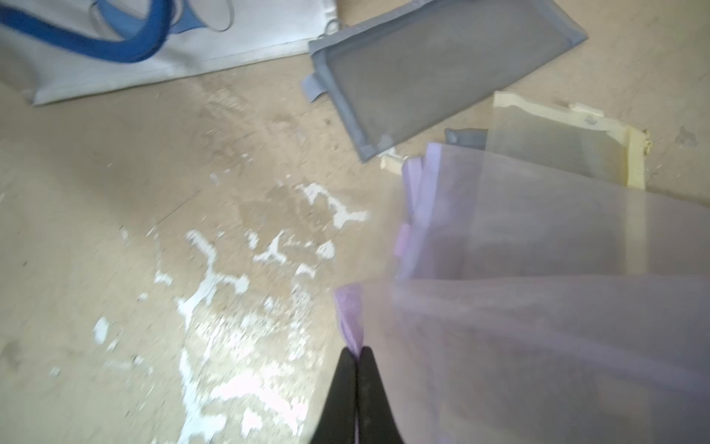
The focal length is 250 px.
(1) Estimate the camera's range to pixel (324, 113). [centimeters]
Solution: 23.3 centimeters
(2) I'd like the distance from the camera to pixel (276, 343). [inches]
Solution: 7.6 inches
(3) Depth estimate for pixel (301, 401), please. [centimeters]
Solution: 18.3 centimeters
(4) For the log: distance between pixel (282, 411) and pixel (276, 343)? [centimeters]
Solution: 4.3 centimeters
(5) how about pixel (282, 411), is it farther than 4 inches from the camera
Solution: Yes
